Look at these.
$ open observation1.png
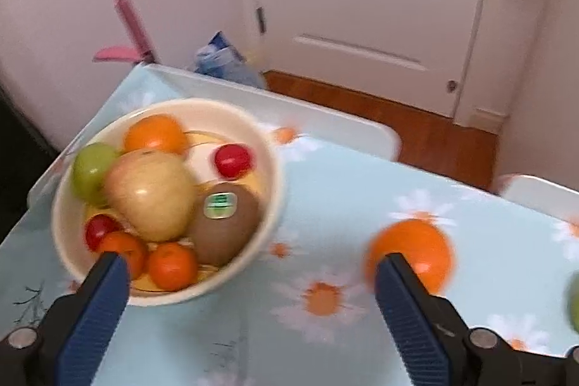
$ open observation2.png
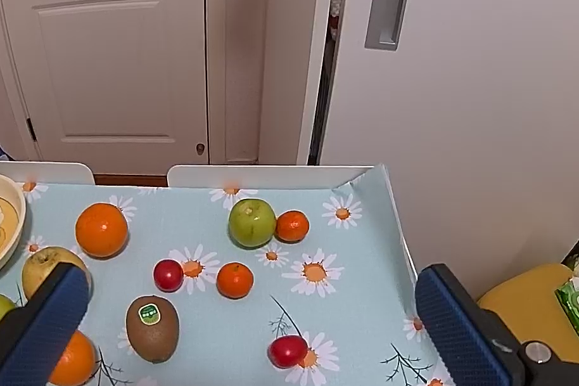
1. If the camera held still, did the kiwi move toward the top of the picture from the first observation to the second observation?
no
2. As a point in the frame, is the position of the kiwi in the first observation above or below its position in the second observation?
above
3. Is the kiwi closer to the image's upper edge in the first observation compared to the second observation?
yes
